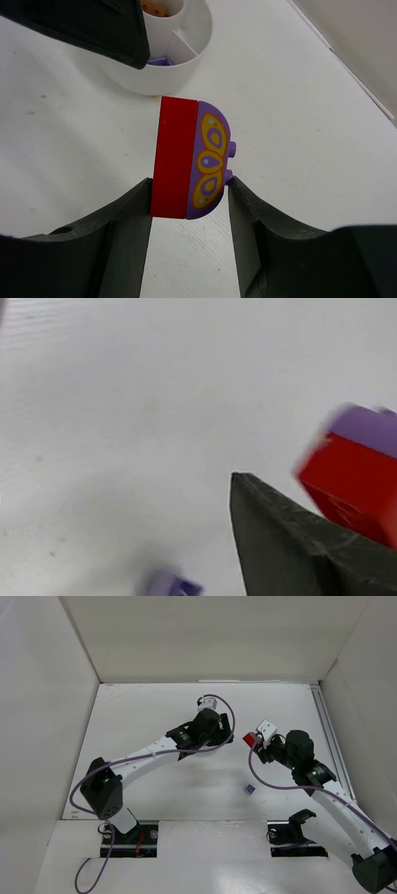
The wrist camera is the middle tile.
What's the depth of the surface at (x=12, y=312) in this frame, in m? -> 0.295 meters
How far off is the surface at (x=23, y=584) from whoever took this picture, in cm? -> 31.2 centimeters
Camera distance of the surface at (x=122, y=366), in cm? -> 34.6 centimeters
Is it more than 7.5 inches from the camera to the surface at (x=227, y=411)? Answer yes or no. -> Yes
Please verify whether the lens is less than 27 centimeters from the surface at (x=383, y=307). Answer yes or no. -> No
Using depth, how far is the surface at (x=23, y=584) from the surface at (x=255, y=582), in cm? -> 23.1 centimeters
